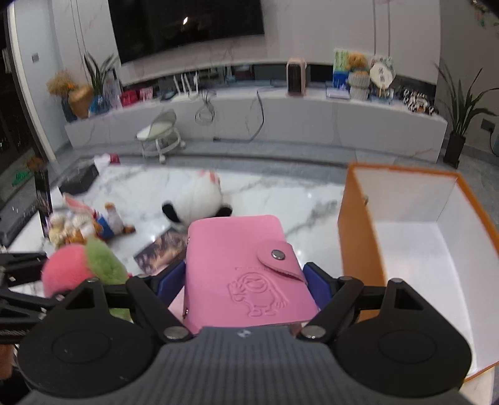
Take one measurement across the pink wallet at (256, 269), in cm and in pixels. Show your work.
Actual size ≈ 6.8 cm
Edges: (186, 277), (299, 265)
Apparent size = √((299 - 186)² + (277 - 265)²) = 114 px
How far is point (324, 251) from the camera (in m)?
0.336
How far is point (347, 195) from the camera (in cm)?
30.4
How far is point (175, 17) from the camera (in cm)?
114.0
